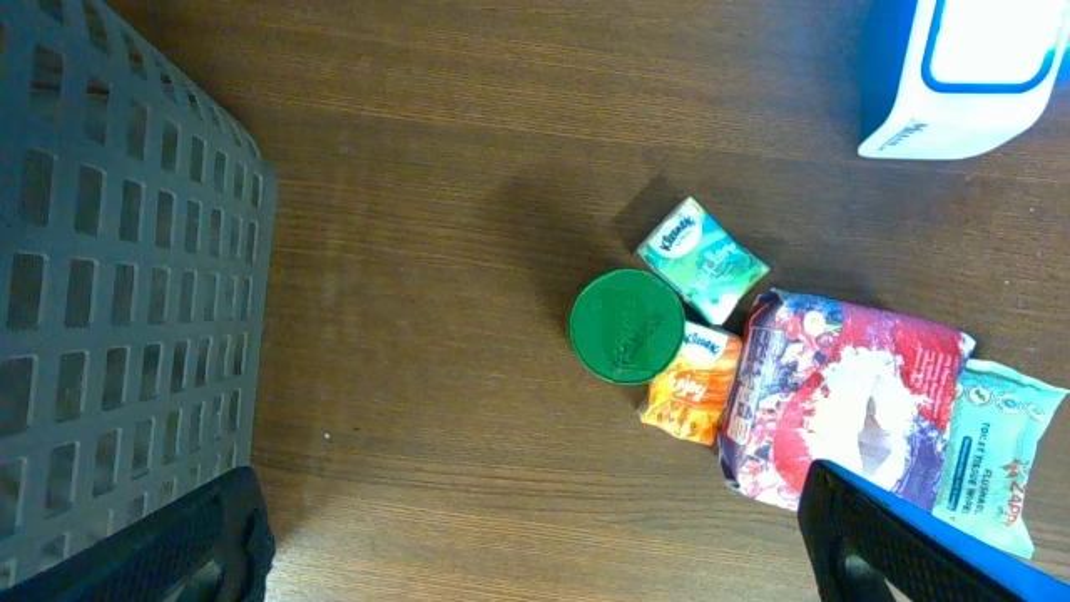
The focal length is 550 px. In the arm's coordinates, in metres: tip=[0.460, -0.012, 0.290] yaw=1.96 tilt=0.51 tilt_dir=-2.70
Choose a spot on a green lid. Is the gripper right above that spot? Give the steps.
Green lid: at (626, 320)
Spot straight below the gripper: (548, 369)
Error right in the image ≈ 0.045 m
Error up in the image ≈ 0.033 m
Image right, in the arm's axes = (cos(yaw), sin(yaw)) = (cos(1.96), sin(1.96)) = (-0.379, 0.925)
Image up, in the arm's axes = (-sin(yaw), cos(yaw)) = (-0.925, -0.379)
Move = error right × image right + error up × image up = 0.045 × (-0.379, 0.925) + 0.033 × (-0.925, -0.379) = (-0.048, 0.029) m
New position = tip + move = (0.460, -0.012) + (-0.048, 0.029) = (0.412, 0.017) m
Distance to move = √((-0.048)² + 0.029²) = 0.056 m
Lined up (within 0.02 m)? 0.056 ≥ 0.02, so no
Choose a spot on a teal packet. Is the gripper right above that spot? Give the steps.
Teal packet: at (689, 251)
Spot straight below the gripper: (548, 369)
Error right in the image ≈ 0.094 m
Error up in the image ≈ 0.081 m
Image right, in the arm's axes = (cos(yaw), sin(yaw)) = (cos(1.96), sin(1.96)) = (-0.379, 0.925)
Image up, in the arm's axes = (-sin(yaw), cos(yaw)) = (-0.925, -0.379)
Move = error right × image right + error up × image up = 0.094 × (-0.379, 0.925) + 0.081 × (-0.925, -0.379) = (-0.111, 0.056) m
New position = tip + move = (0.460, -0.012) + (-0.111, 0.056) = (0.349, 0.044) m
Distance to move = √((-0.111)² + 0.056²) = 0.124 m
Lined up (within 0.02 m)? 0.124 ≥ 0.02, so no
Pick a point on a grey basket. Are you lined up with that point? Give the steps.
Grey basket: at (139, 181)
Spot straight below the gripper: (548, 369)
Error right in the image ≈ -0.187 m
Error up in the image ≈ 0.095 m
Image right, in the arm's axes = (cos(yaw), sin(yaw)) = (cos(1.96), sin(1.96)) = (-0.379, 0.925)
Image up, in the arm's axes = (-sin(yaw), cos(yaw)) = (-0.925, -0.379)
Move = error right × image right + error up × image up = -0.187 × (-0.379, 0.925) + 0.095 × (-0.925, -0.379) = (-0.017, -0.209) m
New position = tip + move = (0.460, -0.012) + (-0.017, -0.209) = (0.443, -0.221) m
Distance to move = √((-0.017)² + (-0.209)²) = 0.210 m
Lined up (within 0.02 m)? 0.210 ≥ 0.02, so no
